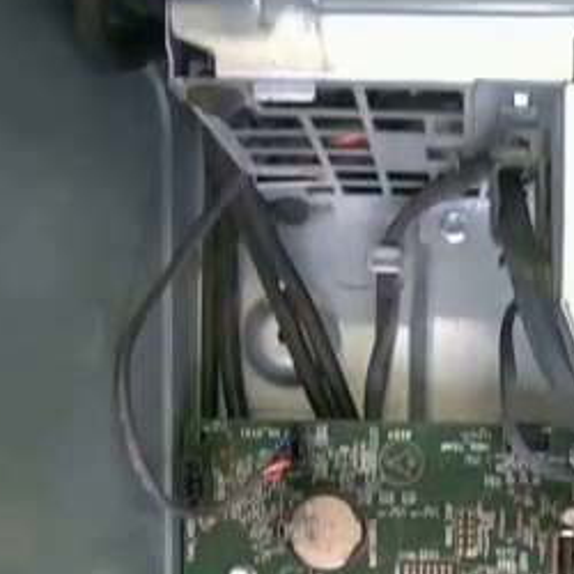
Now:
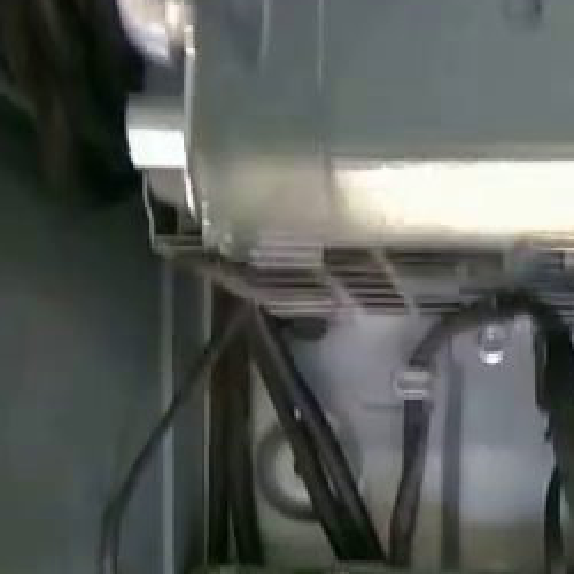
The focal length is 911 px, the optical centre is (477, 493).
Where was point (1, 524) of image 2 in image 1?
[41, 316]
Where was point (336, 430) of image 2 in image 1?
[316, 302]
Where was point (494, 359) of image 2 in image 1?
[457, 239]
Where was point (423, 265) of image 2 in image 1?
[396, 125]
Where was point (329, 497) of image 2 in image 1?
[310, 361]
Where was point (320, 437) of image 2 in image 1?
[302, 307]
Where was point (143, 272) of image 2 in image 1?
[148, 141]
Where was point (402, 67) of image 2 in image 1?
out of view
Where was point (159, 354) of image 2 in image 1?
[160, 222]
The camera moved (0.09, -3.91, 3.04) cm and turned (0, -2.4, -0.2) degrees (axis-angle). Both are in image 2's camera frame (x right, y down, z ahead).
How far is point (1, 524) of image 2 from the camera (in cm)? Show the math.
In image 1: (41, 316)
Lens distortion: small
Without the rotation = (41, 316) rotated by (0, 2.4, 0.2) degrees = (88, 318)
Parallax in y = 318 - 524 = -206 px
Pixels from centre = 318 - 493 = -175 px
Depth = (focal length * move down - pixels from centre * move ahead) / parallax = (911 * (-3.91) - (-175) * 3.04) / (-206) = (-3562.01 - (-532)) / (-206) = -3030.01 / (-206) = 14.7 cm
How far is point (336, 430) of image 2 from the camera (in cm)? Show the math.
In image 1: (316, 302)
Lens distortion: small
Without the rotation = (316, 302) rotated by (0, 2.4, 0.2) degrees = (356, 303)
Parallax in y = 303 - 430 = -127 px
Pixels from centre = 303 - 493 = -190 px
Depth = (focal length * move down - pixels from centre * move ahead) / parallax = (911 * (-3.91) - (-190) * 3.04) / (-127) = (-3562.01 - (-577.6)) / (-127) = -2984.41 / (-127) = 23.5 cm
